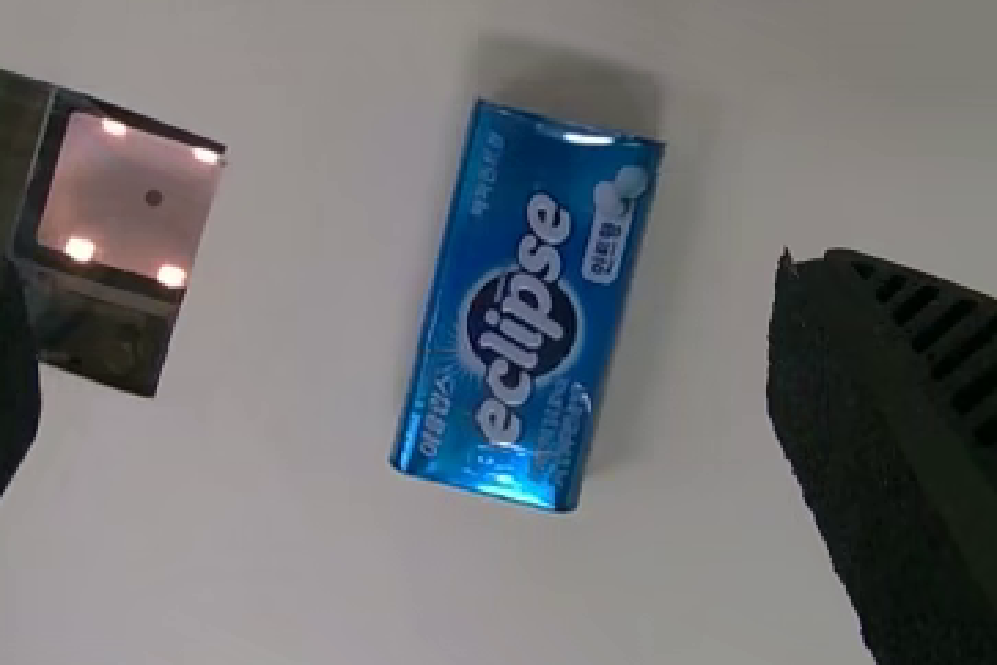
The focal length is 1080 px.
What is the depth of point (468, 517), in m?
0.23
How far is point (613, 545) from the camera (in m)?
0.23
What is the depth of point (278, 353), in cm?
23.5
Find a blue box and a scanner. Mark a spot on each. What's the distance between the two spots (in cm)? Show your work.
Blue box: pixel (531, 309), depth: about 20.8 cm
Scanner: pixel (127, 210), depth: about 23.4 cm
Offset in the image plane: about 8.9 cm
Depth offset = 23.4 - 20.8 = 2.6 cm
Straight-line distance = sqrt(offset in the image plane^2 + depth offset^2) = sqrt(8.9^2 + 2.6^2) = 9.3 cm
